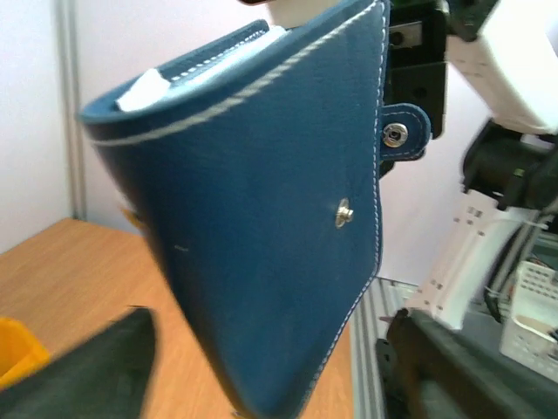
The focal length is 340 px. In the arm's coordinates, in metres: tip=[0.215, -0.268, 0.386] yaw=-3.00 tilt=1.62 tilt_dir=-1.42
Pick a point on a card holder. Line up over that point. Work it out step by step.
Card holder: at (264, 290)
Going straight down, the gripper lands at: (278, 327)
Error right in the picture ≈ -0.005 m
Error up in the picture ≈ -0.009 m (measured in the arm's xy plane; from this camera angle, the point appears above the landing spot)
Picture right, in the arm's axes = (cos(yaw), sin(yaw)) = (cos(-3.00), sin(-3.00)) = (-0.990, -0.141)
Picture up, in the arm's axes = (-sin(yaw), cos(yaw)) = (0.141, -0.990)
Move = error right × picture right + error up × picture up = -0.005 × (-0.990, -0.141) + (-0.009) × (0.141, -0.990) = (0.004, 0.010) m
Goal = tip + move = (0.215, -0.268) + (0.004, 0.010) = (0.219, -0.258) m
Distance to move = √(0.004² + 0.010²) = 0.011 m
Lined up before the move (within 0.02 m)? 0.011 < 0.02, so yes
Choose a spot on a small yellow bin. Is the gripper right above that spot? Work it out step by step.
Small yellow bin: at (16, 362)
Going straight down, the gripper lands at: (278, 327)
Error right in the picture ≈ -0.050 m
Error up in the picture ≈ -0.029 m
Picture right, in the arm's axes = (cos(yaw), sin(yaw)) = (cos(-3.00), sin(-3.00)) = (-0.990, -0.141)
Picture up, in the arm's axes = (-sin(yaw), cos(yaw)) = (0.141, -0.990)
Move = error right × picture right + error up × picture up = -0.050 × (-0.990, -0.141) + (-0.029) × (0.141, -0.990) = (0.045, 0.036) m
Goal = tip + move = (0.215, -0.268) + (0.045, 0.036) = (0.260, -0.232) m
Distance to move = √(0.045² + 0.036²) = 0.058 m
Lined up (within 0.02 m)? 0.058 ≥ 0.02, so no
